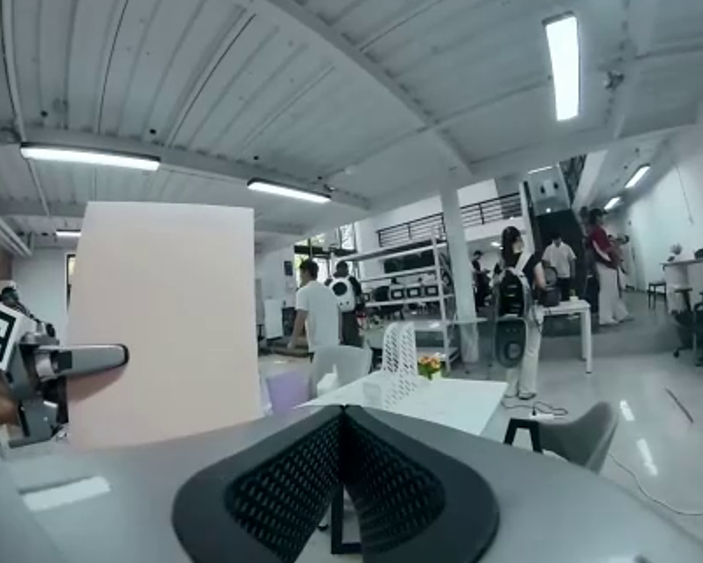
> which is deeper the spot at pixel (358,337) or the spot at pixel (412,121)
the spot at pixel (358,337)
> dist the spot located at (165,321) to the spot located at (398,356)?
90 cm
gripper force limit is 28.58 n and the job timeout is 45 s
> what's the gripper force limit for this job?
the gripper force limit is 28.58 n.
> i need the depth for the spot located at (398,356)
103 cm
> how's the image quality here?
a bit soft, with wide-angle distortion
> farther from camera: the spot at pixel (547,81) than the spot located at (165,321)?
yes
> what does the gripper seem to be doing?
holding up a flat, pale panel
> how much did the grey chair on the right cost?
can't tell, a photo doesn't show what the chair cost.
